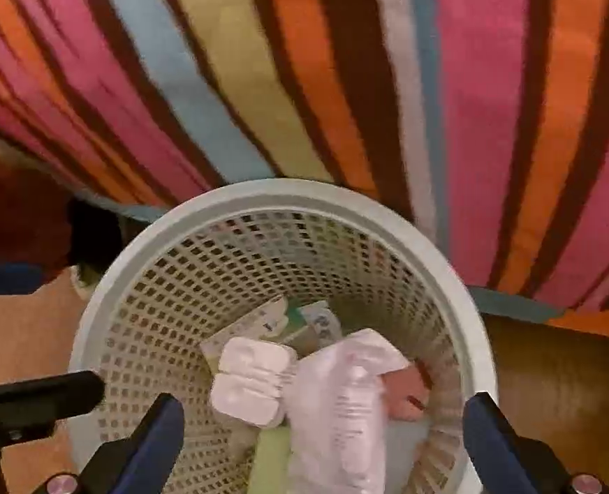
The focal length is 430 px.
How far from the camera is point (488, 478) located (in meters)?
0.084

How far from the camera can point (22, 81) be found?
0.708 ft

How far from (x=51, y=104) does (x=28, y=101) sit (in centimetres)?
2.5

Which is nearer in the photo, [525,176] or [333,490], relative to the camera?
[525,176]

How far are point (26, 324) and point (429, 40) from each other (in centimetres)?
61.4

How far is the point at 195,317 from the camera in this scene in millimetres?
313

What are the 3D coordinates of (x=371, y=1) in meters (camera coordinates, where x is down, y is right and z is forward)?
(-0.079, 0.020, 0.119)

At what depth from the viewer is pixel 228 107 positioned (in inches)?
7.44

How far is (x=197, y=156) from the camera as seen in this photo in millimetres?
236

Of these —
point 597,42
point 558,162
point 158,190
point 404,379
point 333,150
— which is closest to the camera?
point 597,42

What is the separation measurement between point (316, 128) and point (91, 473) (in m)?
0.157

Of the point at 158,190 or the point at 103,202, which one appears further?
the point at 103,202

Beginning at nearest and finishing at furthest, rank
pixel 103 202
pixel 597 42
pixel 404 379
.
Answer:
pixel 597 42 → pixel 404 379 → pixel 103 202

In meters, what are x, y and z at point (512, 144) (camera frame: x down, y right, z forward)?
(-0.040, 0.078, 0.147)

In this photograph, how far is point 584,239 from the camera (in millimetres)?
175

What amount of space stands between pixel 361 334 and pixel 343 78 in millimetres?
153

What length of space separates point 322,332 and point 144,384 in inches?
5.65

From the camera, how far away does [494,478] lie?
8.1cm

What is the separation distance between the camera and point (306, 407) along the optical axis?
0.237 meters

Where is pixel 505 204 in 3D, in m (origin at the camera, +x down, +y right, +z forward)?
(-0.021, 0.091, 0.179)

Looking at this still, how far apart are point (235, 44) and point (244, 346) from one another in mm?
200

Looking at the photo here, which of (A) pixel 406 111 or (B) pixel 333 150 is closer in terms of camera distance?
(A) pixel 406 111

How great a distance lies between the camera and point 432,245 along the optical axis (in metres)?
0.203
